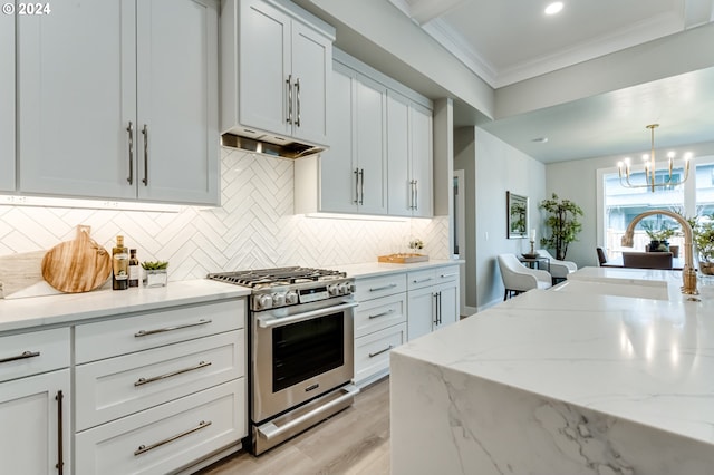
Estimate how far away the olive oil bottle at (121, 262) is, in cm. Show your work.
Edges: (120, 235), (120, 290)
Physical size ≈ 29.9 cm
Apparent size = 290 - 235 = 55 px
Focal length ≈ 340 px
Distance = focal length × physical size / apparent size = 340 × 29.9 / 55 = 184.8 cm
